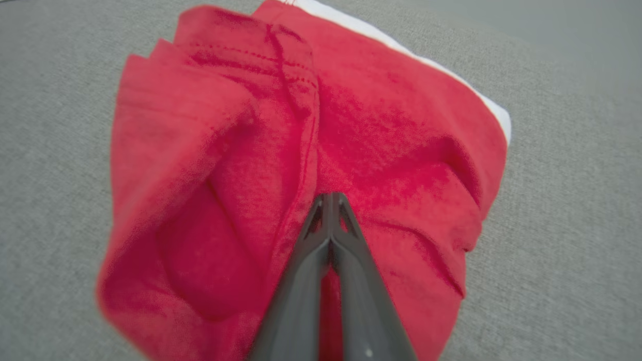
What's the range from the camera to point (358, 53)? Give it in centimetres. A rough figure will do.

12 centimetres, roughly.

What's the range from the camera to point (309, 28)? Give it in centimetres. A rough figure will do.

12 centimetres, roughly.

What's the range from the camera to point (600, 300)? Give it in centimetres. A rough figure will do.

12 centimetres, roughly.

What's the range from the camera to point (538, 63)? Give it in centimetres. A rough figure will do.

21 centimetres, roughly.

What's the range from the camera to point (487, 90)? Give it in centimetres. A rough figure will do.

18 centimetres, roughly.

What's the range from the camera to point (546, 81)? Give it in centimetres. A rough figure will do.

20 centimetres, roughly.

